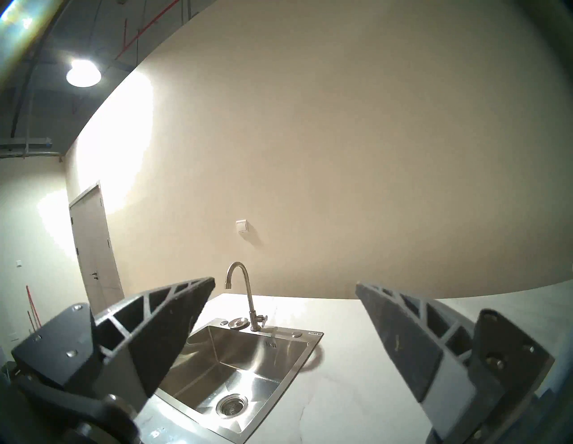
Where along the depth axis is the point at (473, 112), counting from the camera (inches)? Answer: It's about 31.8 in away.
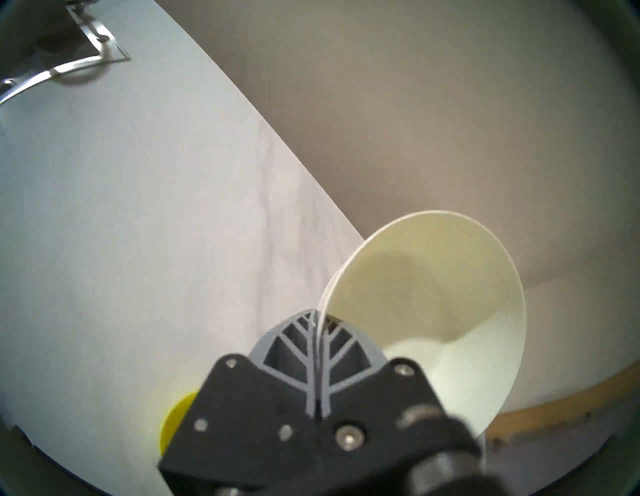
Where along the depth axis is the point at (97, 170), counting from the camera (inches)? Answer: It's about 11.7 in away.
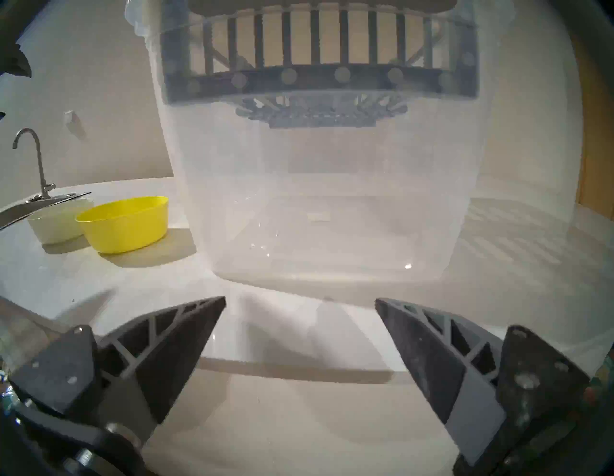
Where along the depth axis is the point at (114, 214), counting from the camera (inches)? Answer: It's about 12.1 in away.
